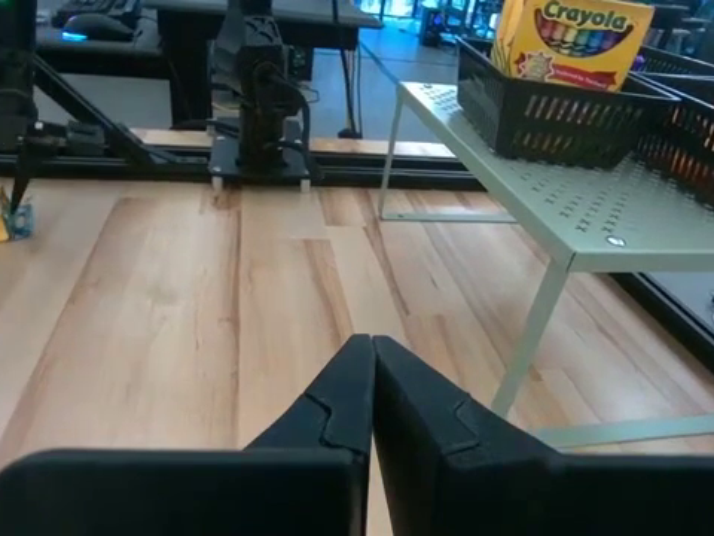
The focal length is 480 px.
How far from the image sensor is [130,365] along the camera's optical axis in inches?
13.10

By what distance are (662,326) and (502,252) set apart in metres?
0.165

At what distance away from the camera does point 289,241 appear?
0.498 m

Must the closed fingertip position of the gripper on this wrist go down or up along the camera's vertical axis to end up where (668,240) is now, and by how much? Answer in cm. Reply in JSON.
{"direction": "up", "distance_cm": 3.4}

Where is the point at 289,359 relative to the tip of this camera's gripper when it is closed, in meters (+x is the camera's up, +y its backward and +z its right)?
(-0.050, -0.251, -0.056)

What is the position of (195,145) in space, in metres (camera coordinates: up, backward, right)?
(0.171, -0.659, -0.225)

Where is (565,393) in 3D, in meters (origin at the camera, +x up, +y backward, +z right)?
(-0.095, -0.372, 0.158)

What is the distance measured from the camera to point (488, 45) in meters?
0.392

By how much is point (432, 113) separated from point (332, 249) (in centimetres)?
16.7

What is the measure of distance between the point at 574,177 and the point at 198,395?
0.288 meters

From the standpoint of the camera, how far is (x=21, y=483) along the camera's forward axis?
0.105ft

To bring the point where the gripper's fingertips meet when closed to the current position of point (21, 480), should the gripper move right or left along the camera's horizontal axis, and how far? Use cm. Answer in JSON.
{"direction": "left", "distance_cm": 2.8}

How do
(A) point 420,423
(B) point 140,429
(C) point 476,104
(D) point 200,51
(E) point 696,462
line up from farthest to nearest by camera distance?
(D) point 200,51
(C) point 476,104
(B) point 140,429
(A) point 420,423
(E) point 696,462

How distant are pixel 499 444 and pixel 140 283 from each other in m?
0.405

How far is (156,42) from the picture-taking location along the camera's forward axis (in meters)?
0.901

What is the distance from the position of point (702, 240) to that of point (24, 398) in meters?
0.413

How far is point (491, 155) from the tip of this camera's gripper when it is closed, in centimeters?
26.3

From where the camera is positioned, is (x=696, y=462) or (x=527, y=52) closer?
(x=696, y=462)

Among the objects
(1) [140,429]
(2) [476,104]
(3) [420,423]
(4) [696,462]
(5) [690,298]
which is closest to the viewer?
(4) [696,462]

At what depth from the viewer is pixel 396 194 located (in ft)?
2.062

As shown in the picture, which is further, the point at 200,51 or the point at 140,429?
the point at 200,51

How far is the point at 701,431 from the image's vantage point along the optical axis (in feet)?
1.171

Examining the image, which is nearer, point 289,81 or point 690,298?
point 690,298

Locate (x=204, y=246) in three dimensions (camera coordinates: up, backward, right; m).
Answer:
(0.021, -0.472, -0.152)

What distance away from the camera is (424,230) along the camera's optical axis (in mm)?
559

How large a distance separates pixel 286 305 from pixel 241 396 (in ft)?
0.344

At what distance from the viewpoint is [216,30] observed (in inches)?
35.25
